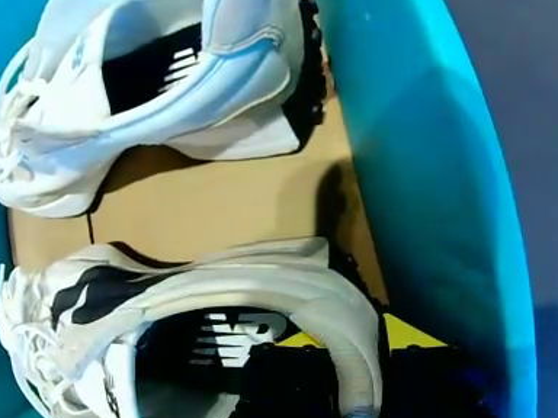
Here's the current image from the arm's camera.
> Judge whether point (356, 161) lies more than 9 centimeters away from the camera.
Yes.
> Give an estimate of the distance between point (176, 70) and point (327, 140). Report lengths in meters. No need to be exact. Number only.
0.11
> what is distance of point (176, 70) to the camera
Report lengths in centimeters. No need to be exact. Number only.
16
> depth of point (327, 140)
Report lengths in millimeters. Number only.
190
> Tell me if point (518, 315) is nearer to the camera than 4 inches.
Yes.
